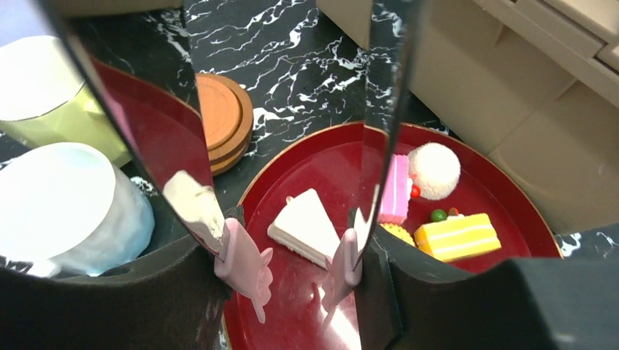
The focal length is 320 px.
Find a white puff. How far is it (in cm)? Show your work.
Location: (433, 160)
Opposite edges: (422, 145), (448, 194)
Apparent size = √((448 − 422)² + (194 − 145)²) = 55 px
True size ≈ 5.4 cm
Depth = focal length × true size / apparent size = 320 × 5.4 / 55 = 31.4 cm
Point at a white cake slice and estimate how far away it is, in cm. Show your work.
Location: (301, 229)
Opposite edges: (295, 251), (322, 204)
Apparent size = √((322 − 295)² + (251 − 204)²) = 54 px
True size ≈ 4.7 cm
Depth = focal length × true size / apparent size = 320 × 4.7 / 54 = 27.9 cm
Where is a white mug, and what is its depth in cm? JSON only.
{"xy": [78, 220], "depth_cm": 21.2}
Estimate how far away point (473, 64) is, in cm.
28.1
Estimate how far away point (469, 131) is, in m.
0.330
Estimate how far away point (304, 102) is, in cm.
37.3
